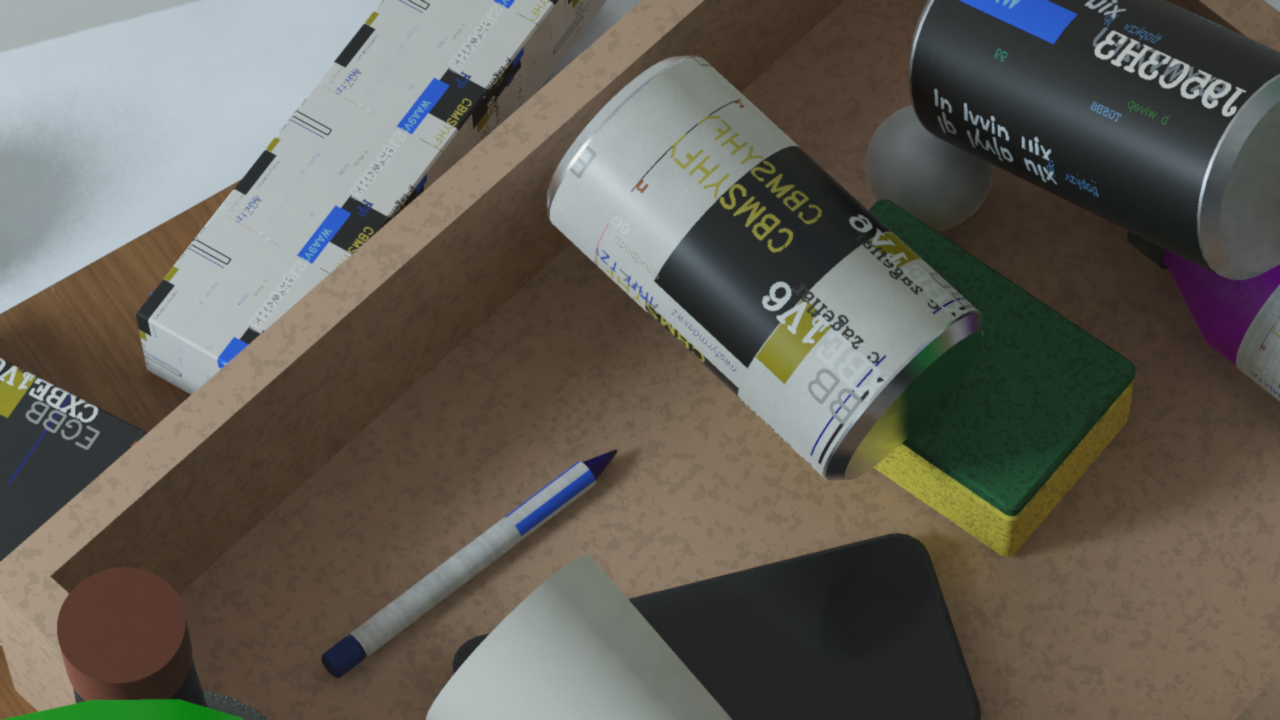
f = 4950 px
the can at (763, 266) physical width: 0.07 metres.
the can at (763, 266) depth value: 1.42 metres.
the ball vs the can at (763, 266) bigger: The can.
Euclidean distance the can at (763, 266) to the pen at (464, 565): 0.14 metres.
